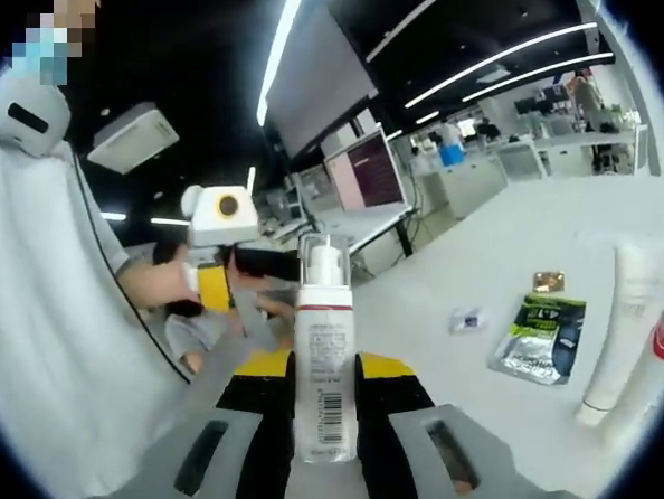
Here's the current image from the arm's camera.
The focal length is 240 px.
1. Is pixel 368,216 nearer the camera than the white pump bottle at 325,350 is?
No.
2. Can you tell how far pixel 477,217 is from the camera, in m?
It's about 0.712 metres away.
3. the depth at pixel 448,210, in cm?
Maybe 327.0 centimetres.
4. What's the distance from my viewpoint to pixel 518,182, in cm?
85.5 centimetres, roughly.
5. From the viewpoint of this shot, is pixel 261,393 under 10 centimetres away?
Yes.
